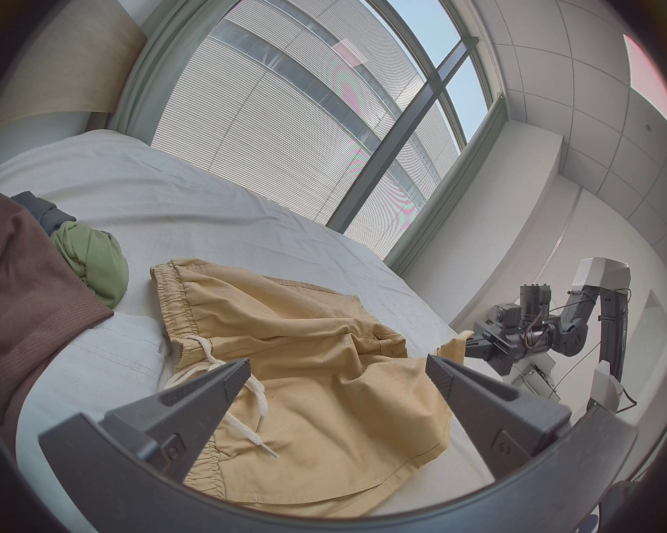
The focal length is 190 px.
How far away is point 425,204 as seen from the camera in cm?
174.1

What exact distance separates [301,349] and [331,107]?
1323 mm

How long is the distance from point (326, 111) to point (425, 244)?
163.8cm

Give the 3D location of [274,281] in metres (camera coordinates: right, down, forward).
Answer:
(-0.117, 0.029, 0.362)

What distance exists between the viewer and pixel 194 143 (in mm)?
710

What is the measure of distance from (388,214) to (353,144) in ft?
2.332

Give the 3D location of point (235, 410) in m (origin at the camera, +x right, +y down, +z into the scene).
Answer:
(-0.088, 0.130, 0.129)

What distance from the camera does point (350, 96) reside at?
95.6 centimetres

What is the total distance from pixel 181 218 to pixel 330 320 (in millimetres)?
372

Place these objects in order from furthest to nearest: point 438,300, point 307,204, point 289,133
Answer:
point 438,300, point 307,204, point 289,133

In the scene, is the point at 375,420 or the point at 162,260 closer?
the point at 375,420

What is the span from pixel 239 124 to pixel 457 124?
2.012 metres

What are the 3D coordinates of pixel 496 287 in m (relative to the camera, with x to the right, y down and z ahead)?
(1.939, 0.256, 1.783)

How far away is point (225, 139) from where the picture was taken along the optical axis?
78.8 cm

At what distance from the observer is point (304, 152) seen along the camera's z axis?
105.6cm

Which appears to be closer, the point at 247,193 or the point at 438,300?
the point at 247,193

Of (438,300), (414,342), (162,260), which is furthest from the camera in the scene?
(438,300)

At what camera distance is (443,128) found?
1.376 meters

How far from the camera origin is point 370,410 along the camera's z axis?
0.201 m

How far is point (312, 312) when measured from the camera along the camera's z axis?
299mm

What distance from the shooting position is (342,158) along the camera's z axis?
1200 millimetres

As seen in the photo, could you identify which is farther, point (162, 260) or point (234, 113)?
point (234, 113)

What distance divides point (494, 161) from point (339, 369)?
262.4 centimetres
